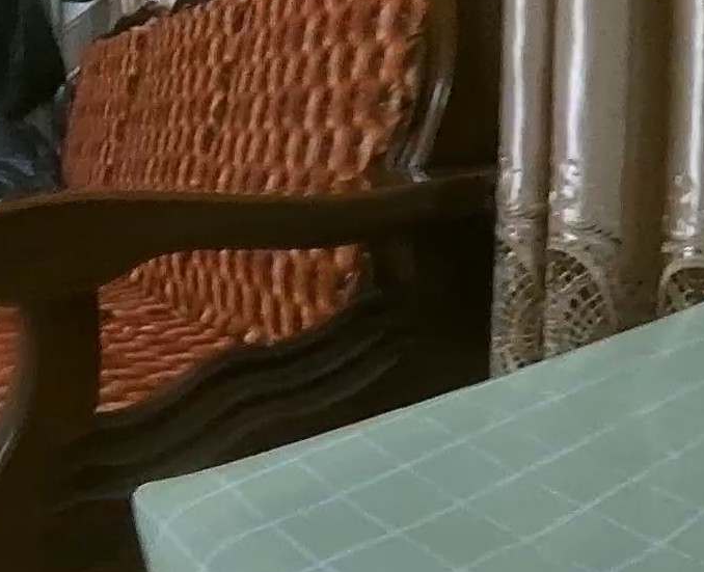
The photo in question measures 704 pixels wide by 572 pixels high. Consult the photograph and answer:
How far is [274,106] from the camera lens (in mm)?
996

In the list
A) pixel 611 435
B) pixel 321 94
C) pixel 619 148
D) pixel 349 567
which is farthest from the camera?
pixel 321 94

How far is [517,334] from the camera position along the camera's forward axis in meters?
0.690

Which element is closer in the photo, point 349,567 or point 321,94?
point 349,567

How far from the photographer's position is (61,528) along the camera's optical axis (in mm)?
581

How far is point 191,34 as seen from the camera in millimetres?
1300

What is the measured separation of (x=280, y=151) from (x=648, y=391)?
0.668 meters

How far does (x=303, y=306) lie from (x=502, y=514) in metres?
0.614

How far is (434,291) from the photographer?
76.2 cm

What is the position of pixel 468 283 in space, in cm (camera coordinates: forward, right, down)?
(77.8, 11.6, -0.2)

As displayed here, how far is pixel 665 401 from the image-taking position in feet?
1.220

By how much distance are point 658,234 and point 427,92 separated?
0.274 metres

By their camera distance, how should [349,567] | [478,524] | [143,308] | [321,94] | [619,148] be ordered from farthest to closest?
[143,308]
[321,94]
[619,148]
[478,524]
[349,567]

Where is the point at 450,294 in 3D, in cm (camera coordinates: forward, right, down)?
(77.4, 9.7, 0.8)

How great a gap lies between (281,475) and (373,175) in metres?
0.509

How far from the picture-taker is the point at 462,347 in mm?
797

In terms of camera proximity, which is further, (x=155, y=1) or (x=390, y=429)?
(x=155, y=1)

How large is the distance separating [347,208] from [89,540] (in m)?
0.349

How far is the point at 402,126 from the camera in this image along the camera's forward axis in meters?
0.785

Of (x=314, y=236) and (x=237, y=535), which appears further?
(x=314, y=236)

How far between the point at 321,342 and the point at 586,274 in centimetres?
26.5

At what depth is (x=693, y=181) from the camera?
615 mm

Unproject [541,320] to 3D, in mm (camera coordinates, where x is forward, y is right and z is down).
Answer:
(668, 165, 29)
